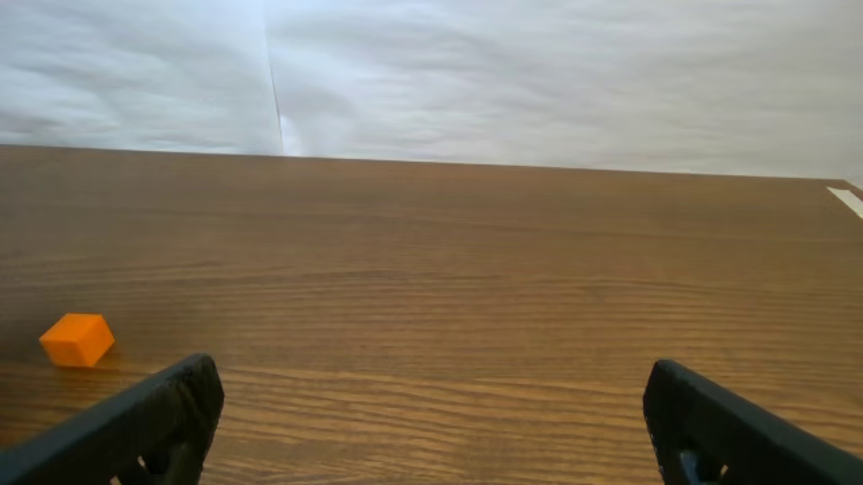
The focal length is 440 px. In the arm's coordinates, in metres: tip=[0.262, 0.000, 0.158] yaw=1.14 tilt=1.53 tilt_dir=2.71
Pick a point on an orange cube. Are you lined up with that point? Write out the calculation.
Orange cube: at (76, 341)
Going straight down, the gripper lands: below the image
Offset right in the image ≈ -0.240 m
Offset up in the image ≈ 0.148 m
Image right, in the arm's axes = (cos(yaw), sin(yaw)) = (cos(1.14), sin(1.14)) = (0.418, 0.909)
Image up, in the arm's axes = (-sin(yaw), cos(yaw)) = (-0.909, 0.418)
Move = offset right × image right + offset up × image up = -0.240 × (0.418, 0.909) + 0.148 × (-0.909, 0.418) = (-0.235, -0.156) m
New position = tip + move = (0.262, 0.000) + (-0.235, -0.156) = (0.027, -0.156) m
Distance to move = √((-0.235)² + (-0.156)²) = 0.282 m
Lined up (within 0.02 m)? 0.282 ≥ 0.02, so no
